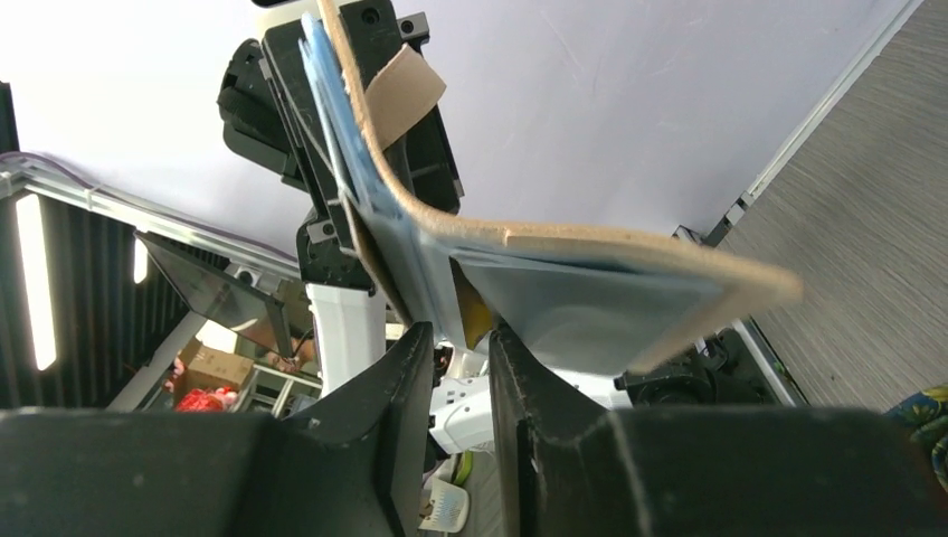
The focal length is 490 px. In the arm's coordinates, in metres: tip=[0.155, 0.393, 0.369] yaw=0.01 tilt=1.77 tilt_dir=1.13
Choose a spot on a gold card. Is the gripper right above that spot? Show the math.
Gold card: pixel (474, 317)
Going straight down, the gripper lands at: (458, 333)
Gap right in the picture ≈ 0.009 m
Gap up in the picture ≈ -0.004 m
Picture right, in the arm's axes = (cos(yaw), sin(yaw)) = (cos(0.01), sin(0.01)) = (1.000, 0.010)
Picture up, in the arm's axes = (-sin(yaw), cos(yaw)) = (-0.010, 1.000)
Move = gap right × picture right + gap up × picture up = 0.009 × (1.000, 0.010) + (-0.004) × (-0.010, 1.000) = (0.009, -0.004) m
New position = tip + move = (0.155, 0.393) + (0.009, -0.004) = (0.164, 0.389) m
Length of the move = √(0.009² + (-0.004)²) = 0.010 m
Lined up (within 0.02 m)? 0.010 < 0.02, so yes
